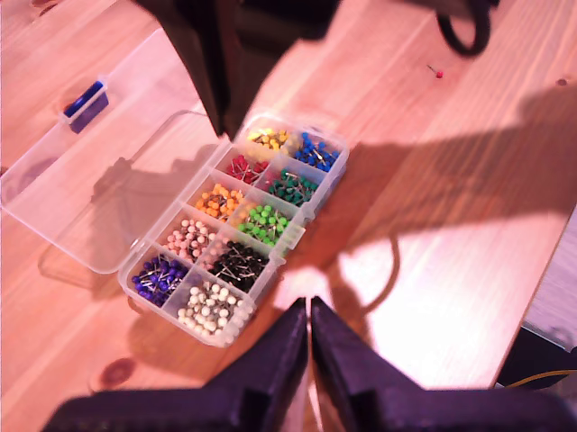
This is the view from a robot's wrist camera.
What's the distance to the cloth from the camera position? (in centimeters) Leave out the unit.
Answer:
Not in the image
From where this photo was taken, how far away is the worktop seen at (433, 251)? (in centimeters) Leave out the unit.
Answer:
20.3
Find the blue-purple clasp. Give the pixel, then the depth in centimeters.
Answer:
(87, 101), 20.1 cm
